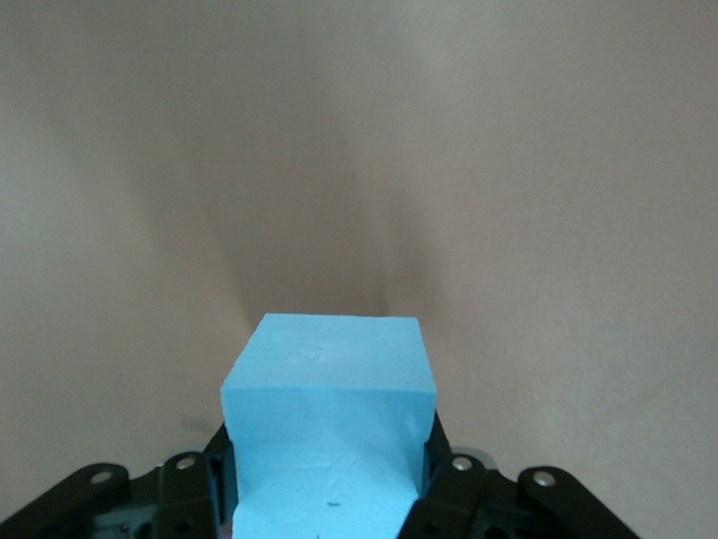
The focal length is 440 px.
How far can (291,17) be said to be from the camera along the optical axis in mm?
208

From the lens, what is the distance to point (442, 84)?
20.0cm

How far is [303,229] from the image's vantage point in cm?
22.1

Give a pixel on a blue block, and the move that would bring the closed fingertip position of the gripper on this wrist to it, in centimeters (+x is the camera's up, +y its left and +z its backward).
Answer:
(329, 421), offset (2.2, -0.1, 4.5)

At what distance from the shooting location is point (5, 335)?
26.2 cm

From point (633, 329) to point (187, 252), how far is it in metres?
0.225

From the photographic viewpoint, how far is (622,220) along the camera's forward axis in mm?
195

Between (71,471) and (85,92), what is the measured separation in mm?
224

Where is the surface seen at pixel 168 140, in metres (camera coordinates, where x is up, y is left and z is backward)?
(0.070, 0.102, -0.227)

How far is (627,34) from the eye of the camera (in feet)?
0.606

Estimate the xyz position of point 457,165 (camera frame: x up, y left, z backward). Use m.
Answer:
(0.051, -0.044, -0.204)

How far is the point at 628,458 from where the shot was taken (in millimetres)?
208

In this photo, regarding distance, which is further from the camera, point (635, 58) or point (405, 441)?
point (635, 58)

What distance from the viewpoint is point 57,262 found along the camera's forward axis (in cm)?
24.9

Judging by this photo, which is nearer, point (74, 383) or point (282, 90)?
point (282, 90)

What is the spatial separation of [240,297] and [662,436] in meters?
0.219

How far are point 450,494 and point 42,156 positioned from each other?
27.1 centimetres

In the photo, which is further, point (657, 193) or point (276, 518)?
point (657, 193)
